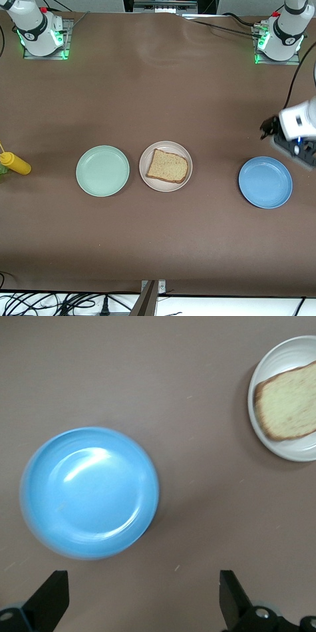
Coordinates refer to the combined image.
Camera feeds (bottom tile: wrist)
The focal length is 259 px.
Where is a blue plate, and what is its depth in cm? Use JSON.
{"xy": [89, 492], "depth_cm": 40.7}
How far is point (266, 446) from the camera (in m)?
0.44
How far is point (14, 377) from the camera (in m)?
0.39
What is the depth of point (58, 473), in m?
0.40
